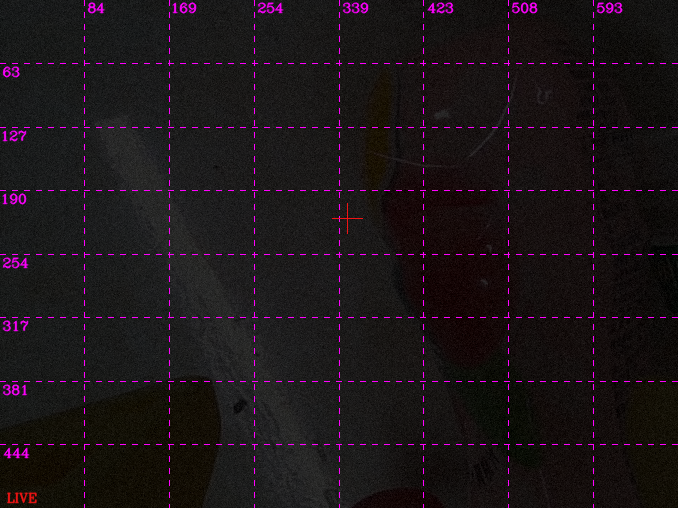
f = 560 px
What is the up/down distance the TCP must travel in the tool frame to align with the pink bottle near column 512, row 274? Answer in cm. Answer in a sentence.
Go 0.9 cm up.
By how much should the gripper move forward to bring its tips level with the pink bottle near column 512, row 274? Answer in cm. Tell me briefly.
Approx. 2.5 cm.
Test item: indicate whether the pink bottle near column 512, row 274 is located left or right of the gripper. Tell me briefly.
right
